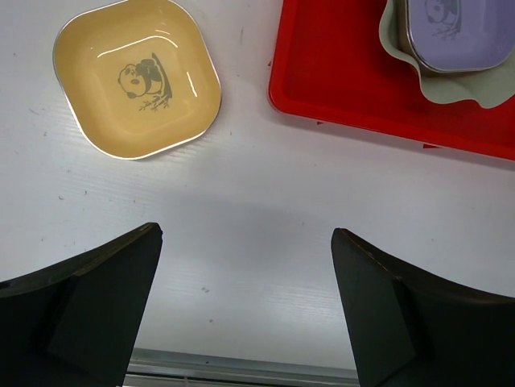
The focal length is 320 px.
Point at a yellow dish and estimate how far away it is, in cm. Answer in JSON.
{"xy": [134, 70], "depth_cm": 33.3}
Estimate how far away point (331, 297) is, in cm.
40.8
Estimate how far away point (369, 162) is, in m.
0.395
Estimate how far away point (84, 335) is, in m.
0.086
